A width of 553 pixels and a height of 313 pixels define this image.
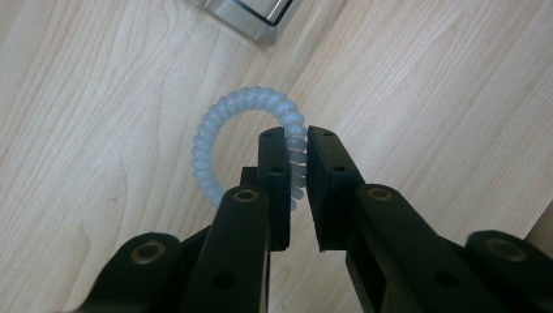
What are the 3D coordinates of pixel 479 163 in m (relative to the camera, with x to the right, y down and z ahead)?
(0.135, 0.005, 0.187)

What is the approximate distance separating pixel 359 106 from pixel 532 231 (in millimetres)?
148

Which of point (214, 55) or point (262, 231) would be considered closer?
point (262, 231)

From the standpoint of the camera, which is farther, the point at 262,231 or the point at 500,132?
the point at 500,132

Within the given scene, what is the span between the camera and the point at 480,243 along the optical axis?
0.060 metres

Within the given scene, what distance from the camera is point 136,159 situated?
0.184 m

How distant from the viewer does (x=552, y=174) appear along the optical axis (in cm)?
18.8

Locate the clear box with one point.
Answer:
[252, 17]

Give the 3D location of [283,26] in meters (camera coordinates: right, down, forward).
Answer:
(0.004, -0.082, 0.177)

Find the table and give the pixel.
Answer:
(98,98)

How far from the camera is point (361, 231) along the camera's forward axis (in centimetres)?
7.2

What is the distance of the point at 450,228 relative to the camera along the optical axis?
190 millimetres

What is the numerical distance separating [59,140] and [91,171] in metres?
0.029

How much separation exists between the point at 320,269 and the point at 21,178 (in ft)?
0.677

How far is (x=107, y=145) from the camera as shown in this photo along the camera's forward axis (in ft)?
0.600

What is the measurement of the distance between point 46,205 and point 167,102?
106 millimetres

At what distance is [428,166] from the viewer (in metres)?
0.186

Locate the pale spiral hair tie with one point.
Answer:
(244,145)

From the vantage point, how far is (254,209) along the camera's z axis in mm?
72
